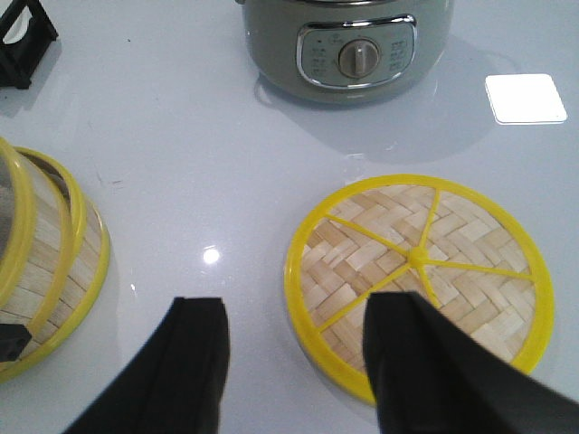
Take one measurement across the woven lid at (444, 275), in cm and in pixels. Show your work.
Real span ~ 21.8 cm
Endpoints: (288, 306), (540, 257)
Span in pixels = sqrt((540 - 288)**2 + (306 - 257)**2) = 257 px
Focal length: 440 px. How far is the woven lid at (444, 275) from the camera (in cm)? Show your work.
Depth = focal length * real span / span in pixels = 440 * 21.8 / 257 = 37.3 cm
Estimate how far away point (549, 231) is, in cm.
41.9
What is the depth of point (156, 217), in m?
0.458
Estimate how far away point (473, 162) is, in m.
0.472
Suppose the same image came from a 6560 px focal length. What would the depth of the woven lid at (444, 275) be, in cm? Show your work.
Depth = focal length * real span / span in pixels = 6560 * 21.8 / 257 = 556.5 cm
